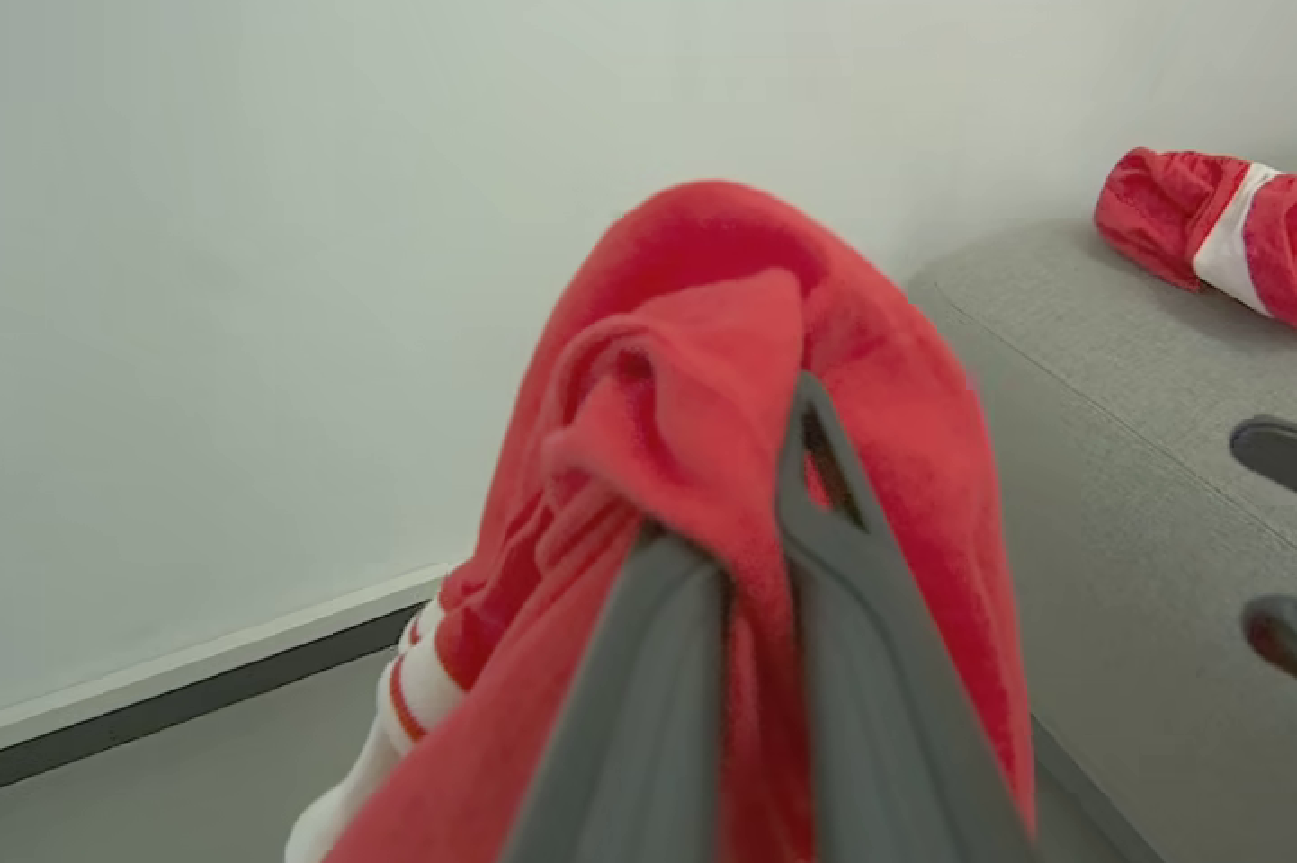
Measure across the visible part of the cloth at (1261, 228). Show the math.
True size ≈ 8.7 cm
Endpoints: (1236, 299), (1282, 172)
Size in the image = √((1282 - 1236)² + (299 - 172)²) = 135 px
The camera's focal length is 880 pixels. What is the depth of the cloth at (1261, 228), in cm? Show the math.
Depth = focal length × true size / size in the image = 880 × 8.7 / 135 = 56.7 cm
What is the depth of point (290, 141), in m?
0.517
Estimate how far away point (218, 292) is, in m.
0.537
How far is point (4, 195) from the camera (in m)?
0.455
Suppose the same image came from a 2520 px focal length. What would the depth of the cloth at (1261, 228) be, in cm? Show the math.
Depth = focal length × true size / size in the image = 2520 × 8.7 / 135 = 162.4 cm
